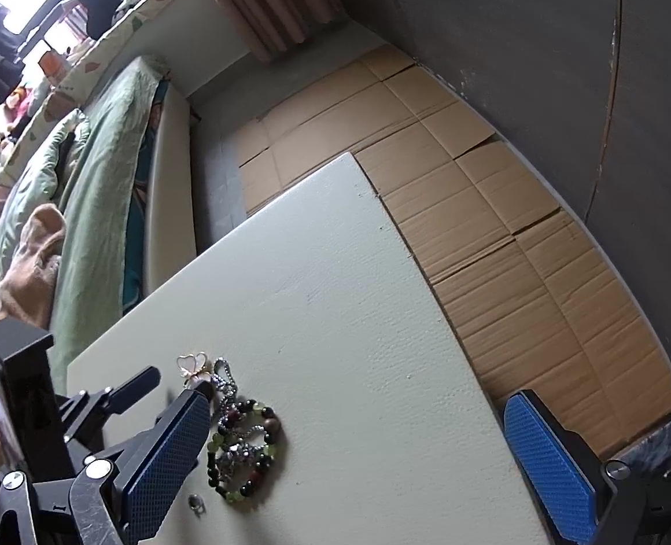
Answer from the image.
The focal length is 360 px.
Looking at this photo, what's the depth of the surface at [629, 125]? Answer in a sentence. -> From where the picture was taken, the surface at [629, 125] is about 313 millimetres away.
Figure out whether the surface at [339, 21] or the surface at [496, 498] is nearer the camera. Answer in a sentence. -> Between the surface at [496, 498] and the surface at [339, 21], the one more in the foreground is the surface at [496, 498].
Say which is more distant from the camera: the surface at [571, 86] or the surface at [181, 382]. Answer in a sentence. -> Ranking the surface at [571, 86] and the surface at [181, 382] by depth, the farther comes out as the surface at [571, 86].
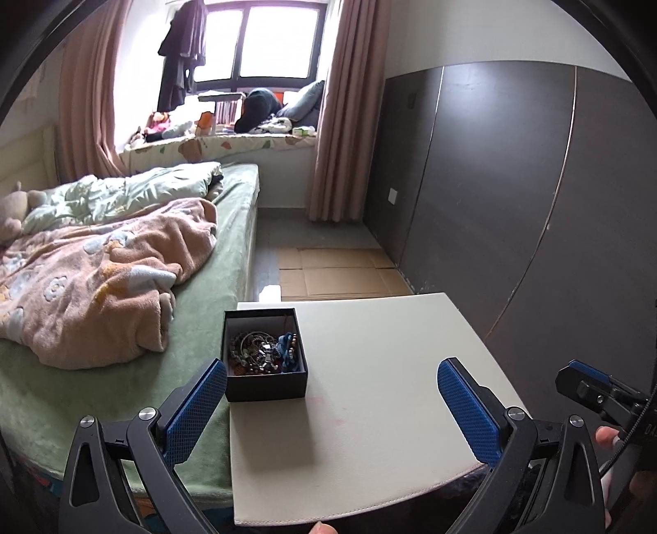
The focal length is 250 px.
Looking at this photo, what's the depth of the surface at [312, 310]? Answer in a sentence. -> From where the picture was taken, the surface at [312, 310] is about 448 millimetres away.
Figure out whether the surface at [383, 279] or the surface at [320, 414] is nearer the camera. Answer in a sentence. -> Between the surface at [320, 414] and the surface at [383, 279], the one more in the foreground is the surface at [320, 414].
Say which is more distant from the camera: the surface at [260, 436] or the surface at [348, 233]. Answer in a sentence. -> Ranking the surface at [260, 436] and the surface at [348, 233] by depth, the farther comes out as the surface at [348, 233].
